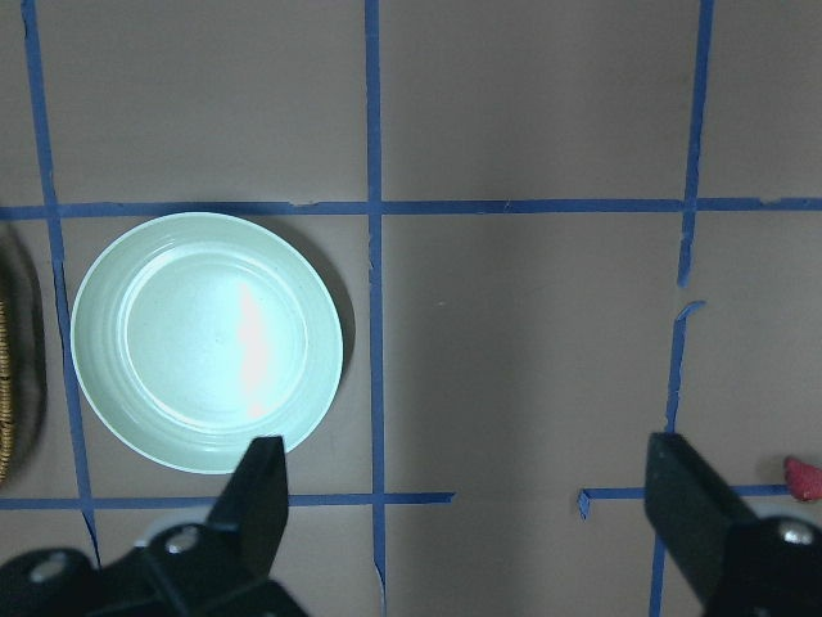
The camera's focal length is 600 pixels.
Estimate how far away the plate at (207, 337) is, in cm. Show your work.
Actual size ~ 19.8 cm
Edges: (81, 387), (329, 294)
Size in the image = sqrt((329 - 81)**2 + (387 - 294)**2) = 265 px
Depth = focal length * actual size / size in the image = 600 * 19.8 / 265 = 44.8 cm
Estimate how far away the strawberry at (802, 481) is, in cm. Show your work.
Actual size ~ 3.1 cm
Edges: (802, 462), (802, 500)
Size in the image = 500 - 462 = 38 px
Depth = focal length * actual size / size in the image = 600 * 3.1 / 38 = 48.9 cm
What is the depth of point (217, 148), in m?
0.442
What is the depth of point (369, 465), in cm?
49.3
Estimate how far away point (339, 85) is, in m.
0.436
